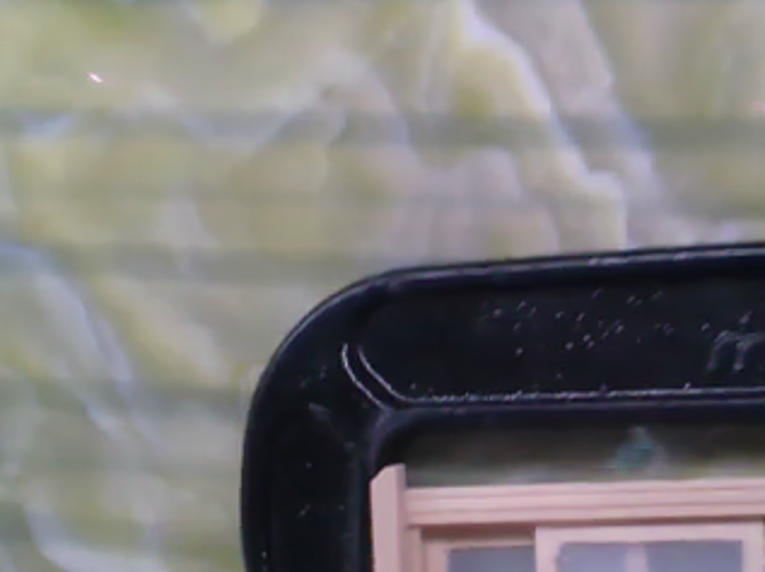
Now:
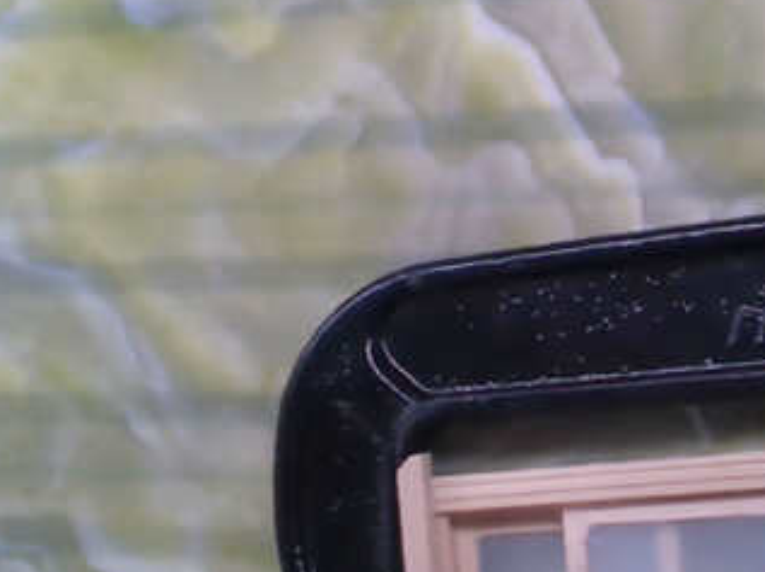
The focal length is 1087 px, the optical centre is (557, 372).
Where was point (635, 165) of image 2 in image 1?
[623, 180]
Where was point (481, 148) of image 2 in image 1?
[466, 153]
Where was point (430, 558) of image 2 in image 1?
[401, 569]
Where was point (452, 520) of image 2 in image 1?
[424, 531]
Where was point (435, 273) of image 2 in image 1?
[415, 280]
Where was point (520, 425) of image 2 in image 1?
[494, 437]
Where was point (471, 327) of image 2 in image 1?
[450, 336]
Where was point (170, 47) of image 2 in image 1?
[144, 24]
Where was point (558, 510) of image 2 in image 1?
[531, 527]
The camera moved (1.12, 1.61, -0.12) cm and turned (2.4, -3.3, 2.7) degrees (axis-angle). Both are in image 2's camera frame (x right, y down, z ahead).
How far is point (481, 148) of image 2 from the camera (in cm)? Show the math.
In image 1: (466, 153)
Lens distortion: small
With the camera's turn undone = (466, 153) rotated by (-2.4, 3.3, -2.7) degrees = (520, 204)
Shift in y = 204 - 148 = 56 px
Pixels from centre = 204 - 372 = -168 px
Depth = (focal length × move down - pixels from centre × move ahead) / shift = (1087 × 1.61 - (-168) × (-0.12)) / 56 = (1750.07 - 20.16) / 56 = 1729.91 / 56 = 30.9 cm
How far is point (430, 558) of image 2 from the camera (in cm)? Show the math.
In image 1: (401, 569)
Lens distortion: small
With the camera's turn undone = (401, 569) rotated by (-2.4, 3.3, -2.7) degrees = (474, 621)
Shift in y = 621 - 558 = 63 px
Pixels from centre = 621 - 372 = 249 px
Depth = (focal length × move down - pixels from centre × move ahead) / shift = (1087 × 1.61 - 249 × (-0.12)) / 63 = (1750.07 - (-29.88)) / 63 = 1779.95 / 63 = 28.3 cm
